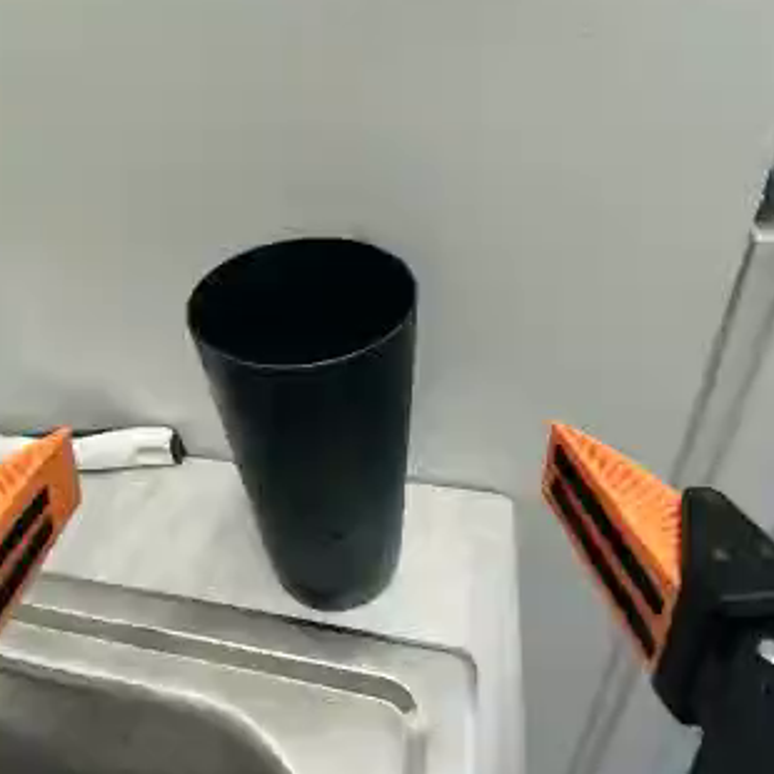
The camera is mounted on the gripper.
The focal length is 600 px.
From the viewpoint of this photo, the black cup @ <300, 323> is 28 centimetres away.
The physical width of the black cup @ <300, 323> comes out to 7 centimetres.
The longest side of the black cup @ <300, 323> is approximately 17 centimetres.
